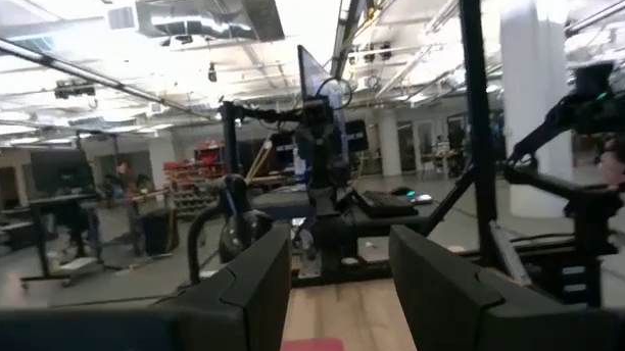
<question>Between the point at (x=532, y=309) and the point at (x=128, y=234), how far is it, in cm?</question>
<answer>453.7 cm</answer>
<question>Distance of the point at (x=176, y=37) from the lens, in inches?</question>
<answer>142.2 in</answer>
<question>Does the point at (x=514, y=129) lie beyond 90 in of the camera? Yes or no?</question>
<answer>Yes</answer>
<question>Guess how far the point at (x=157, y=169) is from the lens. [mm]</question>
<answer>5080 mm</answer>
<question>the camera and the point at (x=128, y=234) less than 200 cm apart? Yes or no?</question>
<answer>No</answer>
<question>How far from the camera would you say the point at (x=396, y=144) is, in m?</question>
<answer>5.144 m</answer>
